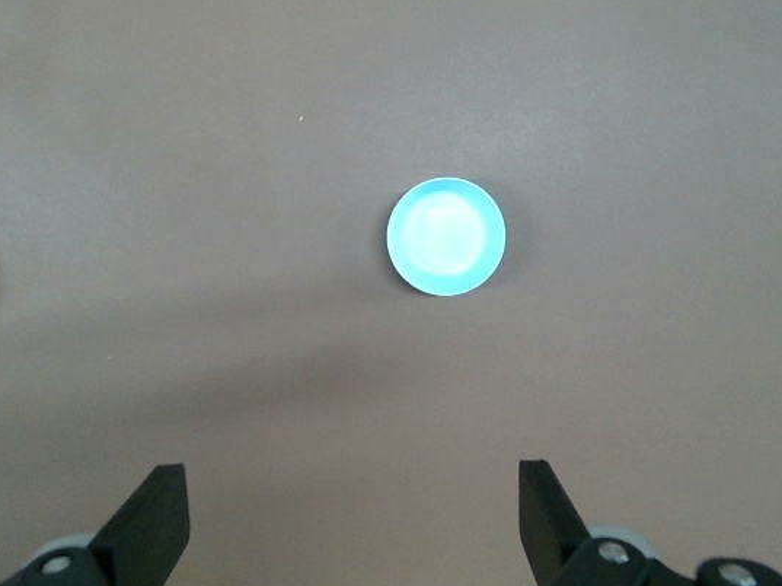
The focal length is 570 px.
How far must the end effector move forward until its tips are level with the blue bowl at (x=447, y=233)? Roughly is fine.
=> That'd be 0.44 m.
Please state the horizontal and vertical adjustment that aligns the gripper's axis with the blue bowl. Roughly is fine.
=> That's 0.07 m to the right and 0.04 m up.
